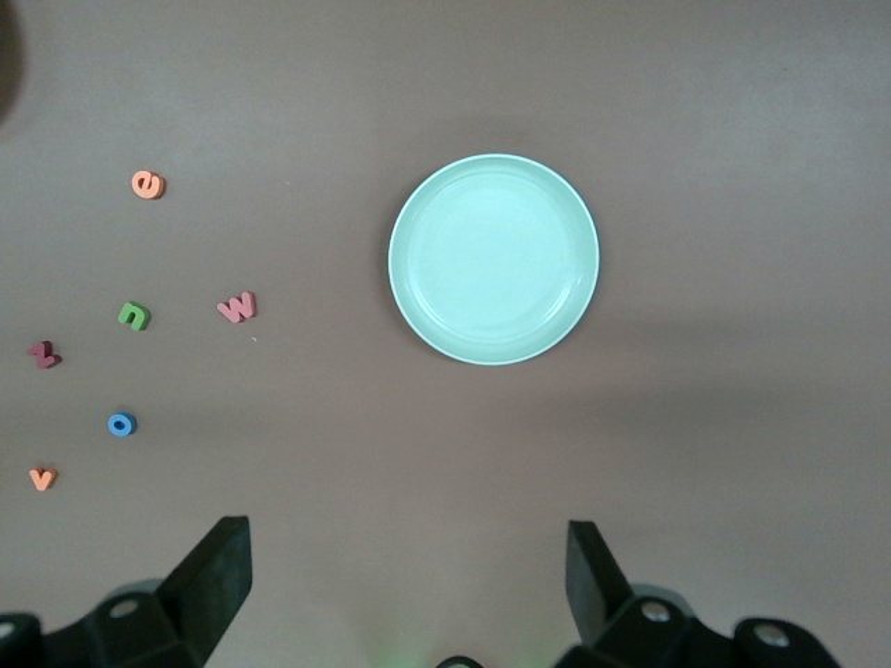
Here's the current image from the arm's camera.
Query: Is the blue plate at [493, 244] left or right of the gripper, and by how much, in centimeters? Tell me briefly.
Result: From here, 6cm to the right.
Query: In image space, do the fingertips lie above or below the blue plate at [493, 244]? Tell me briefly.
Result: In the photo, the fingertips are below the blue plate at [493, 244].
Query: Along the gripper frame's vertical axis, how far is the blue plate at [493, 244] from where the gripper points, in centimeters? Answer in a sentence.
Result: Move the gripper 11cm up.
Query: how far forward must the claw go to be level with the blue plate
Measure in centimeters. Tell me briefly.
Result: 37cm or so.
